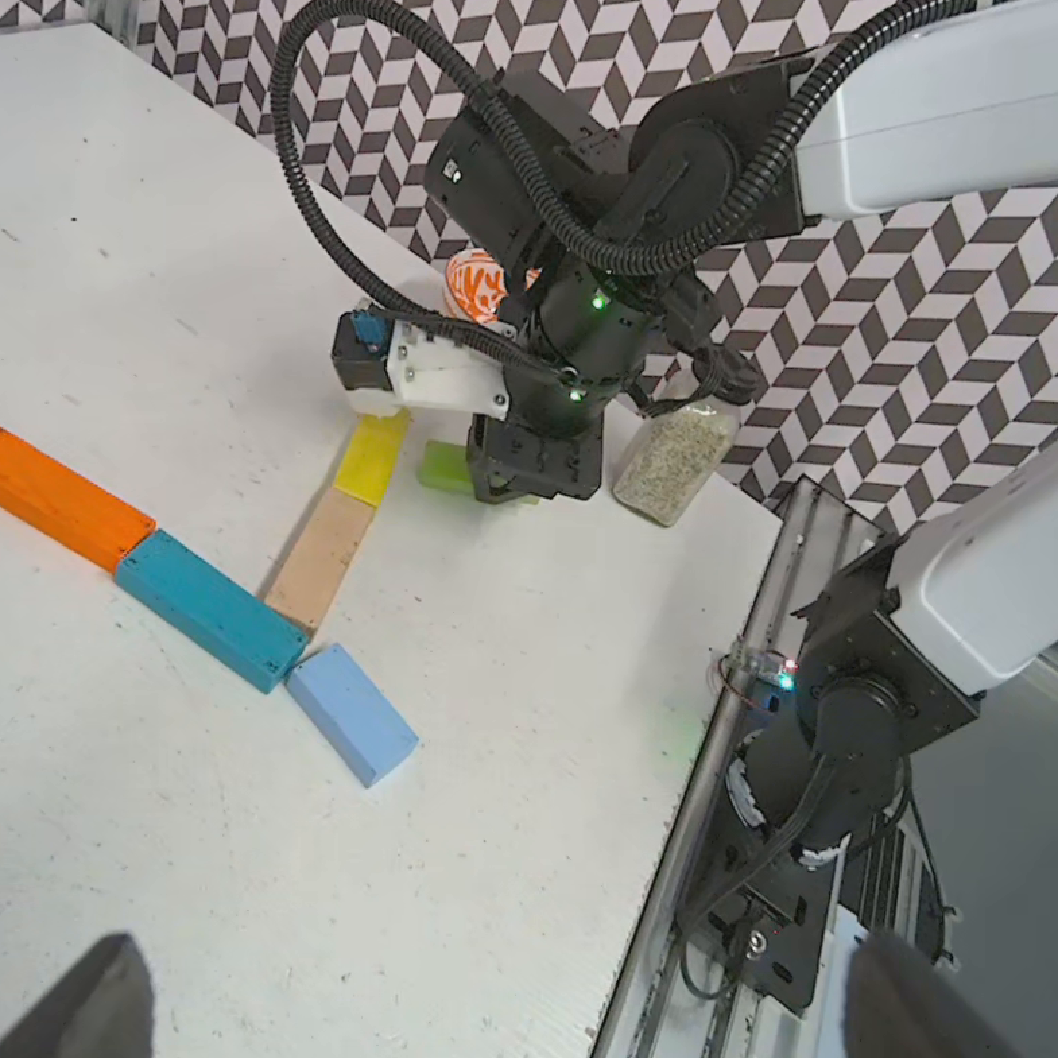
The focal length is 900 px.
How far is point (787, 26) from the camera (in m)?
0.61
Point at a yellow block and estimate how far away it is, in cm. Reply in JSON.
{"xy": [368, 462], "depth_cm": 53.3}
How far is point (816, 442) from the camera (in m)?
0.72
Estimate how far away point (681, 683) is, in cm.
52.3
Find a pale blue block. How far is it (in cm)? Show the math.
Location: (349, 709)
Endpoints: (308, 658), (395, 766)
Size in pixels = sqrt((395 - 308)^2 + (766 - 658)^2) = 139 px
Physical size ≈ 6.0 cm
Depth = focal length * physical size / size in pixels = 900 * 6.0 / 139 = 38.8 cm
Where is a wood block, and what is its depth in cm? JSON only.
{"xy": [332, 535], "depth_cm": 48.4}
